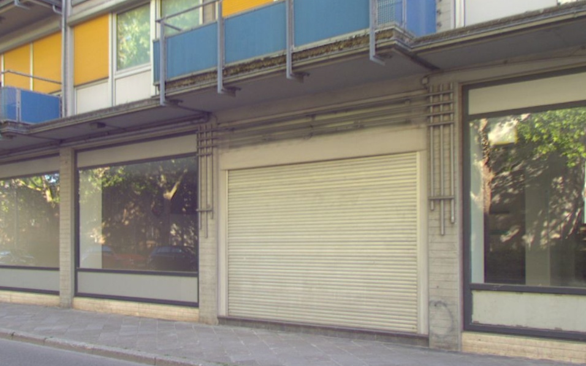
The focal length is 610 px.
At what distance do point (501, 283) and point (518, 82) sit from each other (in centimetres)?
239

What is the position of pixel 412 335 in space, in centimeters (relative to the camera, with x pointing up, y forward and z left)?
(-200, 847, -158)

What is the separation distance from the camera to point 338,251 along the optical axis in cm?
920

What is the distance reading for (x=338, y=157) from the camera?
9308 millimetres

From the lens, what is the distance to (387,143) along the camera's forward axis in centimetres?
895

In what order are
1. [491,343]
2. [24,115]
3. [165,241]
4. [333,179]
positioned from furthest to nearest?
[165,241] > [24,115] > [333,179] > [491,343]

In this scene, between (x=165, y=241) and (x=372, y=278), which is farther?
(x=165, y=241)

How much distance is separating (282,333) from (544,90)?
4.77 metres

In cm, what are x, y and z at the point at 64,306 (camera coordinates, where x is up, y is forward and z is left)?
(-254, 1232, 484)

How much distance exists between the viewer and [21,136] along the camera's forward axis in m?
11.9

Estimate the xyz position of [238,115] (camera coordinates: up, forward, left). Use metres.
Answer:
(1.09, 10.24, 0.91)

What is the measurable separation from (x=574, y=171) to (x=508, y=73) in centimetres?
768

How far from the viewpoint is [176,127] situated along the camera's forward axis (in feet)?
35.6

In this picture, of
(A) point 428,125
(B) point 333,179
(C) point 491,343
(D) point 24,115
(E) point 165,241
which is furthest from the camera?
(E) point 165,241

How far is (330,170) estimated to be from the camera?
30.9ft

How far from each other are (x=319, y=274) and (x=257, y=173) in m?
1.96

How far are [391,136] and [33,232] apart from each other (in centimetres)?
1120

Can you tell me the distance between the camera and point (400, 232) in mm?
8723

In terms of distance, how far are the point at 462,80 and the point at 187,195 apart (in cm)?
1454

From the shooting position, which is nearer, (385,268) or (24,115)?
(385,268)

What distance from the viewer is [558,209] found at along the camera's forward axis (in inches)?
511

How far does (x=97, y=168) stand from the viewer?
12238mm

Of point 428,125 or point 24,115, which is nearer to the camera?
point 428,125
